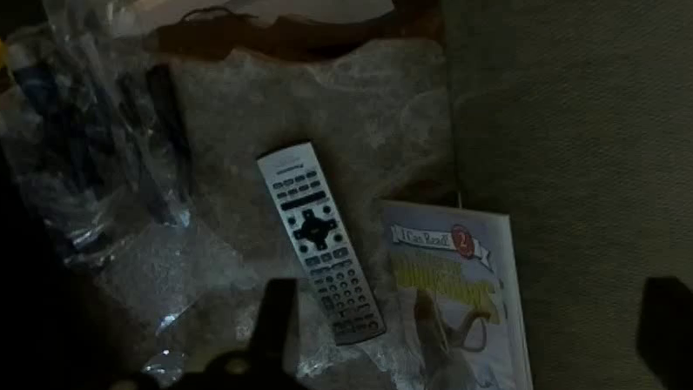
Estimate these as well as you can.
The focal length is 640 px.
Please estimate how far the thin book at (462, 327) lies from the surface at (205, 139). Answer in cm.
26.9 cm
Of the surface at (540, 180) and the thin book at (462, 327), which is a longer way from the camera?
the thin book at (462, 327)
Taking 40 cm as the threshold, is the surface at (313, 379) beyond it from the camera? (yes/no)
yes
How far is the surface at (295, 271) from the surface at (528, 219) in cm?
23.9 cm
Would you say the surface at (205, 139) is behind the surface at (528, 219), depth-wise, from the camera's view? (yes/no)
yes
